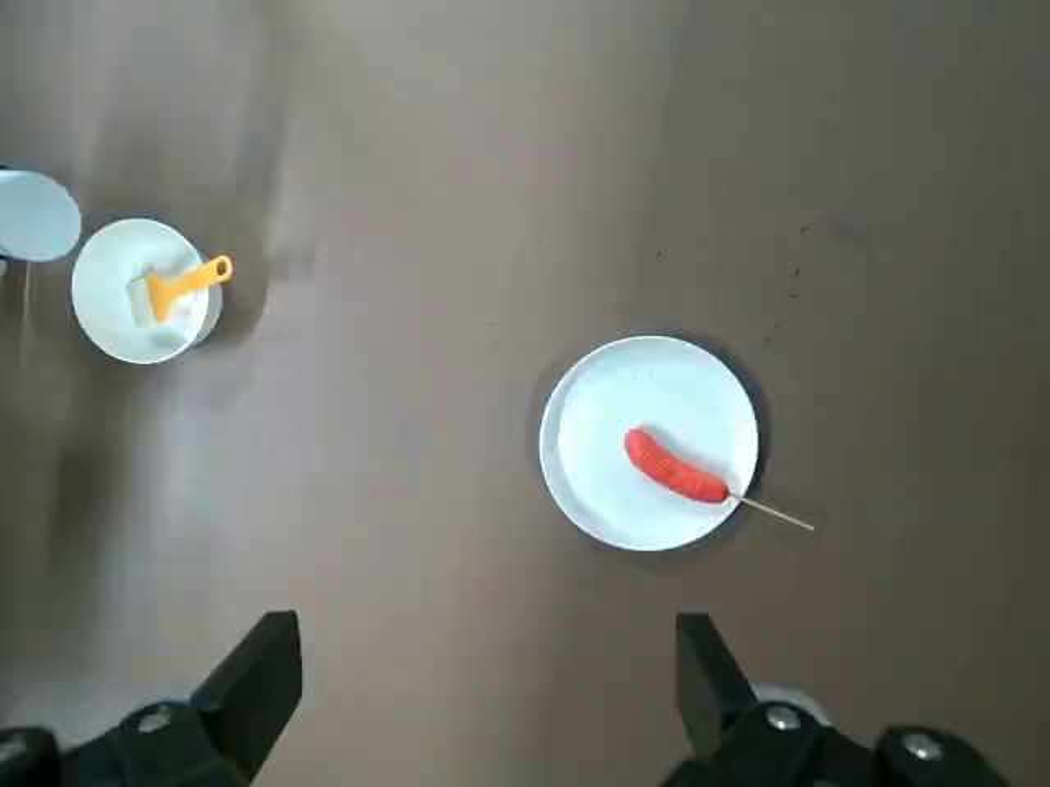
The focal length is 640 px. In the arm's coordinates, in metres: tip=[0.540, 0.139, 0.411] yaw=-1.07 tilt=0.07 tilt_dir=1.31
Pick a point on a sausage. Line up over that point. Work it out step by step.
Sausage: at (673, 469)
Spot straight below the gripper: (543, 429)
Error right in the picture ~ 0.108 m
Error up in the picture ~ -0.032 m
Picture right, in the arm's axes = (cos(yaw), sin(yaw)) = (cos(-1.07), sin(-1.07)) = (0.480, -0.877)
Picture up, in the arm's axes = (-sin(yaw), cos(yaw)) = (0.877, 0.480)
Move = error right * picture right + error up * picture up = 0.108 * (0.480, -0.877) + (-0.032) * (0.877, 0.480) = (0.024, -0.110) m
Target = tip + move = (0.540, 0.139) + (0.024, -0.110) = (0.564, 0.029) m
Distance to move = sqrt(0.024**2 + (-0.110)**2) = 0.113 m
Lined up to begin with (within 0.02 m)? 0.113 >= 0.02, so no
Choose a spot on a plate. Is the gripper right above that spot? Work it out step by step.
Plate: at (599, 435)
Spot straight below the gripper: (543, 429)
Error right in the picture ~ 0.049 m
Error up in the picture ~ -0.006 m
Picture right, in the arm's axes = (cos(yaw), sin(yaw)) = (cos(-1.07), sin(-1.07)) = (0.480, -0.877)
Picture up, in the arm's axes = (-sin(yaw), cos(yaw)) = (0.877, 0.480)
Move = error right * picture right + error up * picture up = 0.049 * (0.480, -0.877) + (-0.006) * (0.877, 0.480) = (0.018, -0.046) m
Target = tip + move = (0.540, 0.139) + (0.018, -0.046) = (0.558, 0.093) m
Distance to move = sqrt(0.018**2 + (-0.046)**2) = 0.049 m
Lined up (within 0.02 m)? 0.049 >= 0.02, so no
